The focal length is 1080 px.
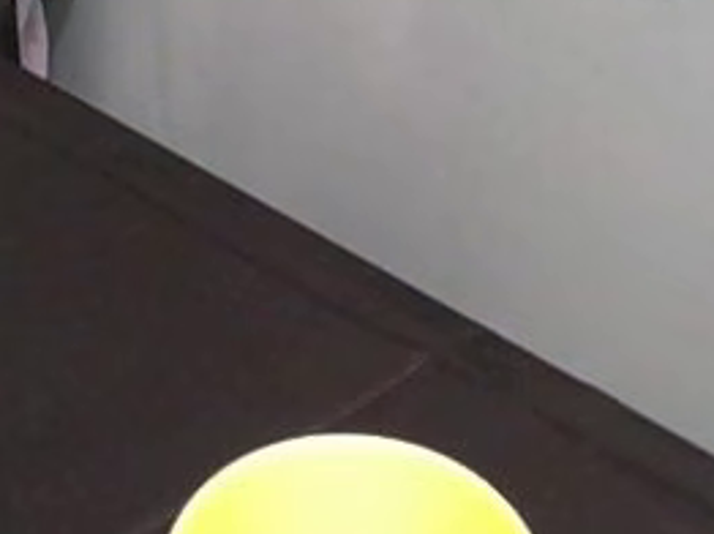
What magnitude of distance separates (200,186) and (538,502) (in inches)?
12.00

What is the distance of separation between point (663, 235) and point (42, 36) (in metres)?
0.73

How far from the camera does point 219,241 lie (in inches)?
23.28

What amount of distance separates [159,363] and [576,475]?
190 millimetres

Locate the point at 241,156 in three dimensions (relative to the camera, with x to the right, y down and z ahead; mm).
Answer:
(-118, -110, 1087)

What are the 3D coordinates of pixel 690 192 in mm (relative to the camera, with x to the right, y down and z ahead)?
(224, -50, 746)

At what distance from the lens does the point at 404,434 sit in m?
0.46

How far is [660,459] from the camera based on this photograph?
0.47 metres

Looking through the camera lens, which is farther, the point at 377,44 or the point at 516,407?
the point at 377,44

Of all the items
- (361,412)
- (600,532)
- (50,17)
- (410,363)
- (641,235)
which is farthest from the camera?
(50,17)

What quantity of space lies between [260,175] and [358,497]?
90.8 centimetres

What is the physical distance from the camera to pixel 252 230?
1.985 feet

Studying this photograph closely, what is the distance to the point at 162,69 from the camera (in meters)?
1.14

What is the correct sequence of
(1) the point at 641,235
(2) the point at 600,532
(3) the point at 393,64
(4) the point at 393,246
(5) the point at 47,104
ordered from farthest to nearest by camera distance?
(4) the point at 393,246, (3) the point at 393,64, (1) the point at 641,235, (5) the point at 47,104, (2) the point at 600,532

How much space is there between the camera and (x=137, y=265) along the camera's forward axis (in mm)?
558

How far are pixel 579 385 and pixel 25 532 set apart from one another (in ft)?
0.86

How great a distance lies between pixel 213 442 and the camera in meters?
0.44

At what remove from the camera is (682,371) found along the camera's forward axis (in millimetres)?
789

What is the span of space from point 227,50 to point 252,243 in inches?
19.88

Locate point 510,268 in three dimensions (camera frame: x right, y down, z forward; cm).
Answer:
(12.2, 0.2, 87.7)

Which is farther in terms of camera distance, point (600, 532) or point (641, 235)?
point (641, 235)

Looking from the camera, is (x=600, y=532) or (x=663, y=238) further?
(x=663, y=238)

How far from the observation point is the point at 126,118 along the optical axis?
1.22 metres
